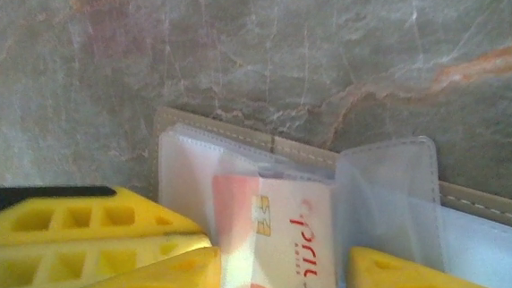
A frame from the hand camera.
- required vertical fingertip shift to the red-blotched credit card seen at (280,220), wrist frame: 0.010 metres up.
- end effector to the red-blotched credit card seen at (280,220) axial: 0.006 metres.
